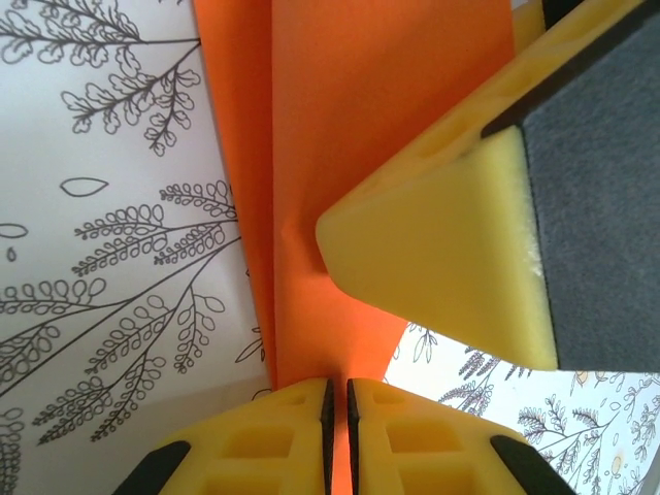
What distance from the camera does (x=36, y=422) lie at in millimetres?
69

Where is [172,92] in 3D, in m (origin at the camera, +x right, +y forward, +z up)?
(-0.032, 0.078, 0.031)

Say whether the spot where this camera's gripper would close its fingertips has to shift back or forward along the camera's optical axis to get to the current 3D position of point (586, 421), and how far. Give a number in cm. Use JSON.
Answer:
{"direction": "forward", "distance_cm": 8.3}

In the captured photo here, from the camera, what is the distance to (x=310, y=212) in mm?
86

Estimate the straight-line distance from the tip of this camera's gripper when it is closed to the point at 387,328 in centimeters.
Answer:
2.1

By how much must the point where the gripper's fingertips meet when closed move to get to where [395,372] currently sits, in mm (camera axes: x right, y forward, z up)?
(16, 20, -1)

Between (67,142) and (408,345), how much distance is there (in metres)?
0.095

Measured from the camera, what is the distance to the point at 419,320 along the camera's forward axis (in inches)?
2.59

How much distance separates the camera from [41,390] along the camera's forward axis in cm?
6.9

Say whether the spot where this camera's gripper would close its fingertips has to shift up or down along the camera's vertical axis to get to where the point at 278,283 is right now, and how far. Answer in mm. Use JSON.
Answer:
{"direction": "up", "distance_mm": 27}

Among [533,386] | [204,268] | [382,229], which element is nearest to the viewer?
[382,229]

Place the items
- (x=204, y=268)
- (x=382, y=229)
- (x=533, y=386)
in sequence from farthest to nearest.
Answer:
(x=533, y=386) → (x=204, y=268) → (x=382, y=229)

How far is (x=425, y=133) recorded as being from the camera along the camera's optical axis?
0.069 meters

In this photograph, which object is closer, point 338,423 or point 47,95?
point 47,95

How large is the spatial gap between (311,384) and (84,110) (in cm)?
6.8

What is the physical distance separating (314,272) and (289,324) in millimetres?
13

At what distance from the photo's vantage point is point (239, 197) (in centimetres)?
8.5

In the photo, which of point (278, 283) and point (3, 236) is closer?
point (3, 236)

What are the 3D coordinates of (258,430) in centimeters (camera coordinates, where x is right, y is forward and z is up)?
(-1.3, 7.0, -3.2)

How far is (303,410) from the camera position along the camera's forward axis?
7.3cm

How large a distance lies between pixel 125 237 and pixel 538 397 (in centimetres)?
15.6

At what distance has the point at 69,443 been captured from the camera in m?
0.072

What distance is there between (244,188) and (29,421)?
5.7cm

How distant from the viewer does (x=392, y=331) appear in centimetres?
10.5

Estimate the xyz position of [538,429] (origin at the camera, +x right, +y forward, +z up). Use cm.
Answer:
(8.1, 15.6, -7.1)

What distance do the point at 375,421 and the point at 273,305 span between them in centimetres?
3.5

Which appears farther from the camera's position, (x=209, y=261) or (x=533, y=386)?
(x=533, y=386)
